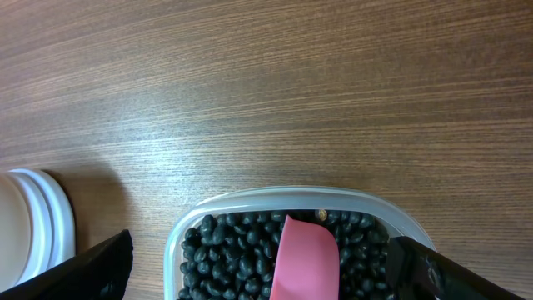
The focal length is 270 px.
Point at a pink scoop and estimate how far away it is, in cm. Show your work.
Position in the image: (306, 273)
Edges: (277, 257), (339, 268)
Apparent size = √((339 - 277)² + (268 - 257)²) = 63 px
Real size ≈ 3.5 cm
Depth = focal length · real size / apparent size = 270 · 3.5 / 63 = 15.0 cm
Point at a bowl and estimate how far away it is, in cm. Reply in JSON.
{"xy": [272, 198], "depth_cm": 16.0}
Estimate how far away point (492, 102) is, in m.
0.187
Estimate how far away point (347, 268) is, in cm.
17.0
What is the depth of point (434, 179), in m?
0.196
